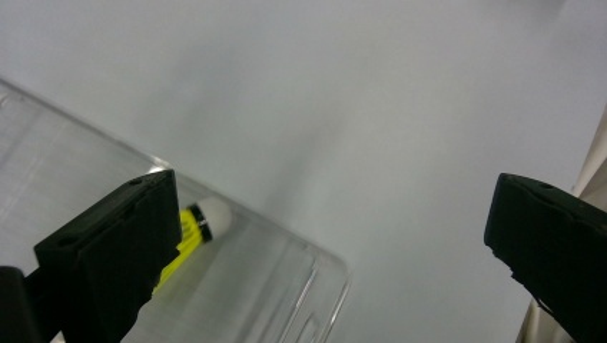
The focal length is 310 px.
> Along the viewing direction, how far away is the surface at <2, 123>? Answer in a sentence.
It's roughly 8.3 inches from the lens.
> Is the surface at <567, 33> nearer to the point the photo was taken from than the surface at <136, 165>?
No
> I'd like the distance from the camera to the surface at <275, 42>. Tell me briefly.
About 9.5 inches from the camera.
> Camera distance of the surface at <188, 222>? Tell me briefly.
Somewhere near 7.7 inches.
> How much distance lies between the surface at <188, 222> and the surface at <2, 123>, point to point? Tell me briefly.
About 5.9 inches apart.
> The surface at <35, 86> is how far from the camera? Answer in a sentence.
I'd estimate 8.5 inches.
